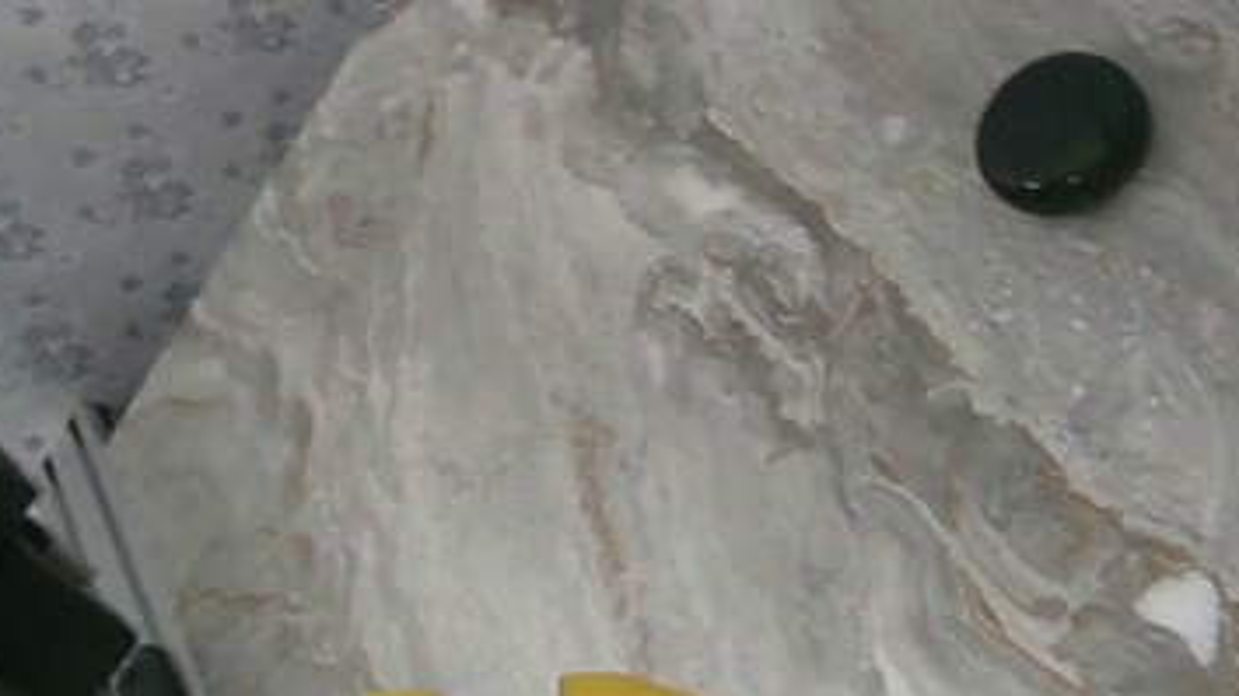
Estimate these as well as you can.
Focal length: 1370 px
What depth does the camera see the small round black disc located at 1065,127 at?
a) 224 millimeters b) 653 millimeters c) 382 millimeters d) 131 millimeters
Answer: c
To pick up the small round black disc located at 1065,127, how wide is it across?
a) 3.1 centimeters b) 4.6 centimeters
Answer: b
